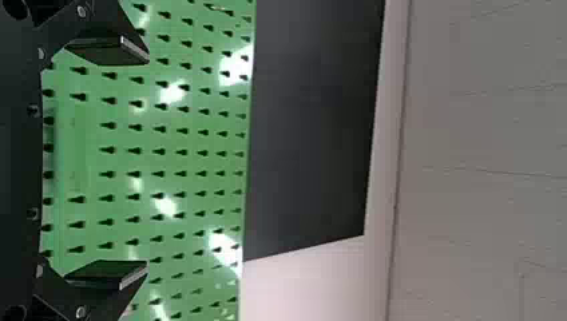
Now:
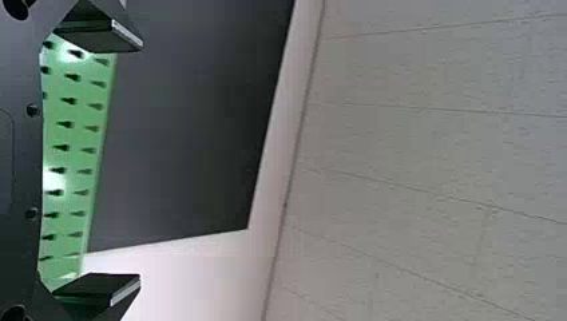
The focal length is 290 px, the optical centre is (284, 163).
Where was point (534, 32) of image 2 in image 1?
out of view
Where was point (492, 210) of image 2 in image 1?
out of view
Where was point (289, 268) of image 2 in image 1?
[408, 272]
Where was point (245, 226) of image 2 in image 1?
[361, 232]
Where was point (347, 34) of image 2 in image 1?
[443, 22]
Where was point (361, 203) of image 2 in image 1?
[488, 199]
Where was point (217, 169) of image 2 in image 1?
[332, 177]
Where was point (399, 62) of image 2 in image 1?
[515, 38]
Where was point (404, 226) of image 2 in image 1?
[551, 220]
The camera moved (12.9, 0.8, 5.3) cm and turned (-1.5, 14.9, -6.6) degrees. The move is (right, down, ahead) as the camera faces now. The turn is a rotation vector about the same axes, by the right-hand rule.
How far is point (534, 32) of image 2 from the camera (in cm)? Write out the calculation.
Same point in image 1: out of view, so can't triangulate
Depth ≈ 86.7 cm
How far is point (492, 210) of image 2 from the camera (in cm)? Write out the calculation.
Same point in image 1: out of view, so can't triangulate
Depth ≈ 90.0 cm
